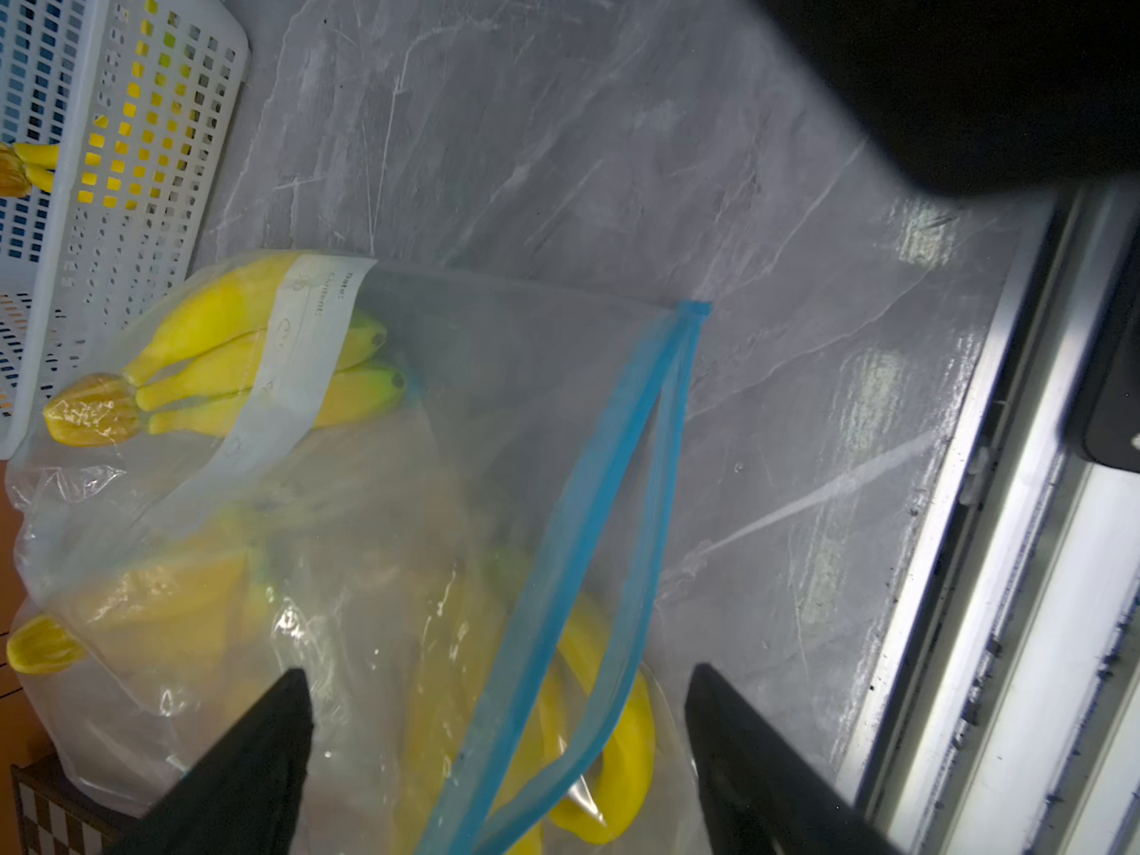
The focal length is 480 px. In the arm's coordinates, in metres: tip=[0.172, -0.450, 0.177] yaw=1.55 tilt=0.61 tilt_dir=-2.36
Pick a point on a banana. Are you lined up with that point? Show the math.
Banana: pixel (629, 741)
Going straight down, the gripper lands at: (648, 509)
Offset right in the picture ~ -0.001 m
Offset up in the picture ~ -0.094 m
Picture right, in the arm's axes = (cos(yaw), sin(yaw)) = (cos(1.55), sin(1.55)) = (0.021, 1.000)
Picture up, in the arm's axes = (-sin(yaw), cos(yaw)) = (-1.000, 0.021)
Move = offset right * picture right + offset up * picture up = -0.001 * (0.021, 1.000) + (-0.094) * (-1.000, 0.021) = (0.094, -0.003) m
Target = tip + move = (0.172, -0.450) + (0.094, -0.003) = (0.266, -0.453) m
Distance to move = sqrt(0.094**2 + (-0.003)**2) = 0.094 m
Lined up (within 0.02 m)? 0.094 >= 0.02, so no
